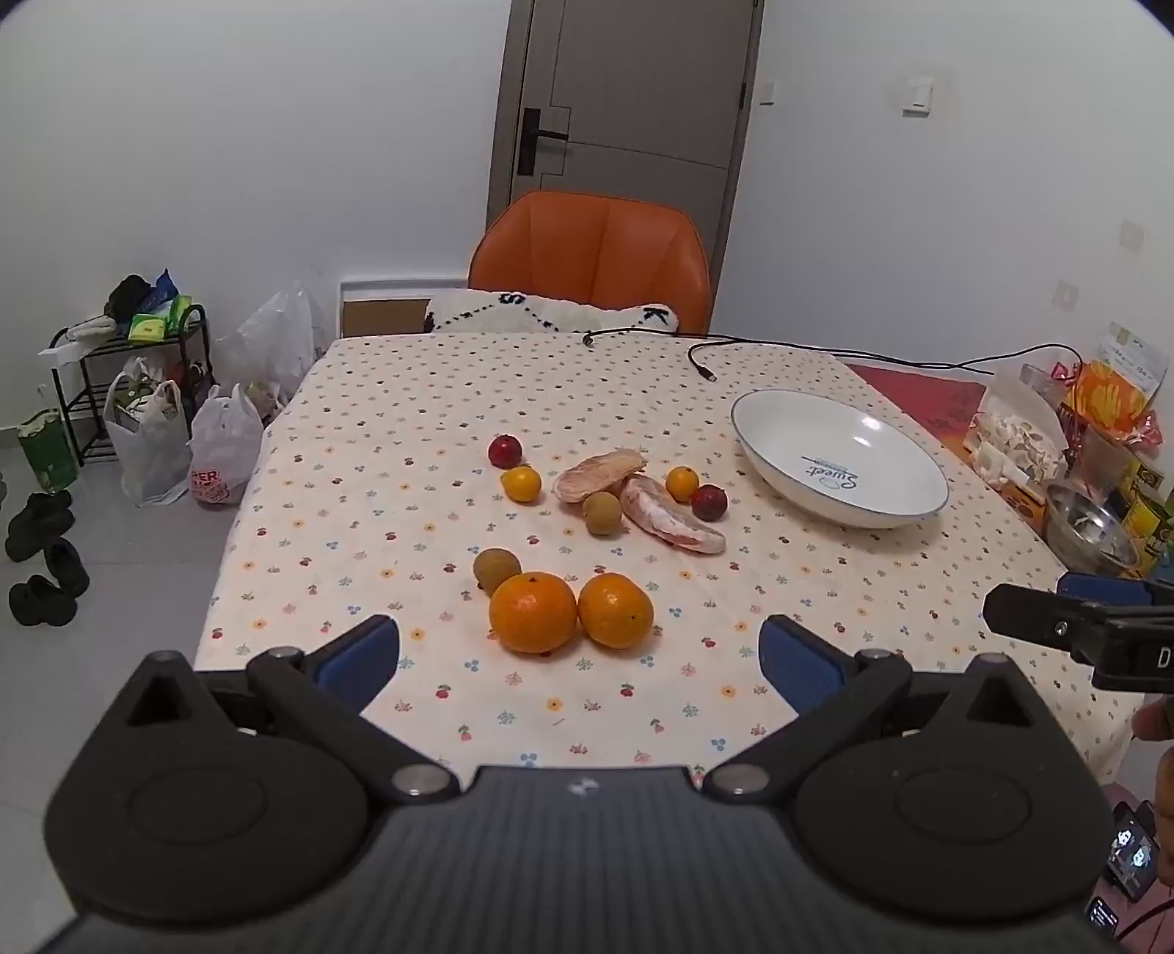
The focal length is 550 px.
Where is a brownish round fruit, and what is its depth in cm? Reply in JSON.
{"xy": [497, 569], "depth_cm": 29.6}
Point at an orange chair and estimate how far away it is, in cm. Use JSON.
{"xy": [591, 254], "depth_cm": 107.3}
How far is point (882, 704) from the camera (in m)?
0.072
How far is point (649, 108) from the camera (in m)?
1.549
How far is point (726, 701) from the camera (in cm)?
26.1
